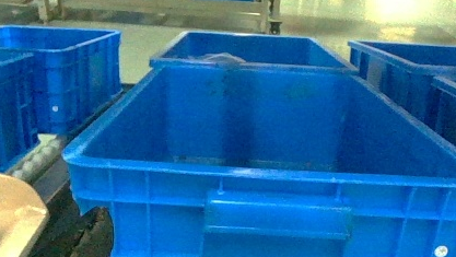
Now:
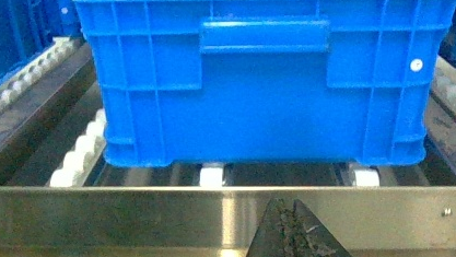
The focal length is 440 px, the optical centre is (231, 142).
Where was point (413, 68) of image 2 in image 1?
[438, 254]
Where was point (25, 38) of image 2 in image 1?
[9, 143]
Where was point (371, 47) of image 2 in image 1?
[393, 232]
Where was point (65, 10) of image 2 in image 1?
[55, 108]
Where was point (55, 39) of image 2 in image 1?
[40, 138]
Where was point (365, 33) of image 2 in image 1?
[389, 218]
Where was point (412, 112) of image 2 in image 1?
out of view
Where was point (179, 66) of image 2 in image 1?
[178, 237]
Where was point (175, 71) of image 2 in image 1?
[173, 241]
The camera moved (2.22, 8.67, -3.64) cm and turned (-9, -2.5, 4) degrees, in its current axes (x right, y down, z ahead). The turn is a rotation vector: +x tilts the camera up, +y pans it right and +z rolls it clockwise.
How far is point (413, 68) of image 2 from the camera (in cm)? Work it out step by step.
In image 1: (438, 254)
Lens distortion: small
Corrected for the turn = (438, 254) rotated by (9, 2.5, -4) degrees = (461, 169)
Disparity in y = 169 − 68 = 101 px
Pixels from centre = 169 − 142 = 27 px
Depth = (focal length × move down − pixels from centre × move ahead) / disparity = (440 × 8.67 − 27 × (-3.64)) / 101 = (3814.8 − (-98.28)) / 101 = 3913.08 / 101 = 38.7 cm
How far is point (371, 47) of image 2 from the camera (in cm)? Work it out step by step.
In image 1: (393, 232)
Lens distortion: small
Corrected for the turn = (393, 232) rotated by (9, 2.5, -4) degrees = (416, 151)
Disparity in y = 151 − 47 = 104 px
Pixels from centre = 151 − 142 = 9 px
Depth = (focal length × move down − pixels from centre × move ahead) / disparity = (440 × 8.67 − 9 × (-3.64)) / 104 = (3814.8 − (-32.76)) / 104 = 3847.56 / 104 = 37.0 cm
